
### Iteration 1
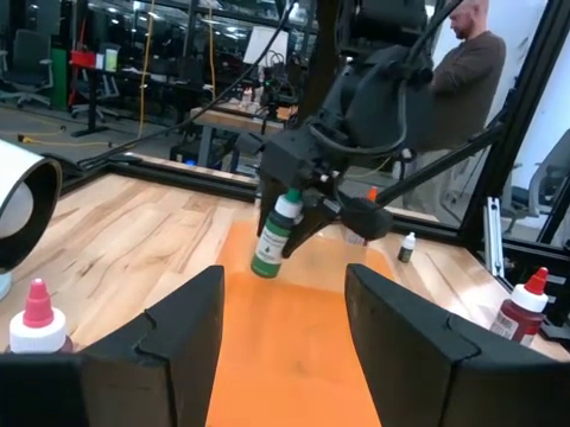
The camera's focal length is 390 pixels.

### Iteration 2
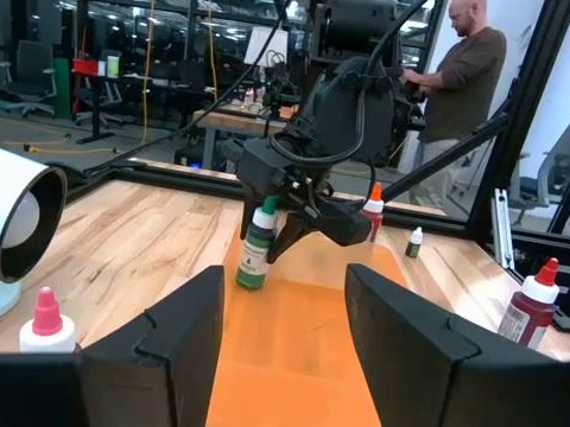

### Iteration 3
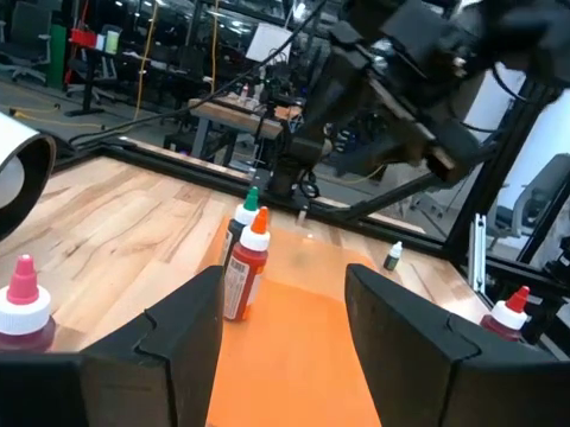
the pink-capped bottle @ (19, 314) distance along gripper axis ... 3 inches

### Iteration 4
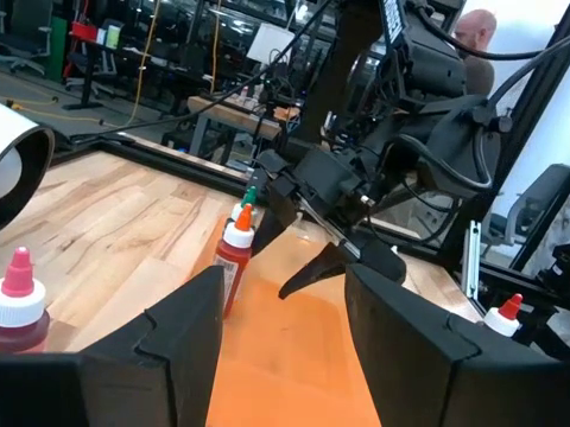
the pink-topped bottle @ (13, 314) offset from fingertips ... left by 5 inches, then down by 2 inches, then forward by 3 inches

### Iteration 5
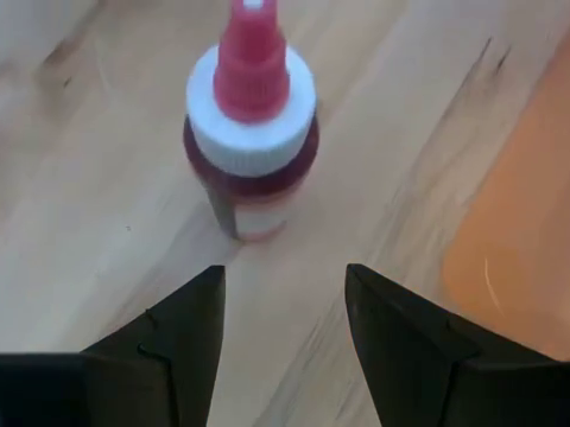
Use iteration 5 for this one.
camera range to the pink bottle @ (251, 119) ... 3 inches
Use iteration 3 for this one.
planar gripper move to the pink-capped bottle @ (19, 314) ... left by 5 inches, then down by 2 inches
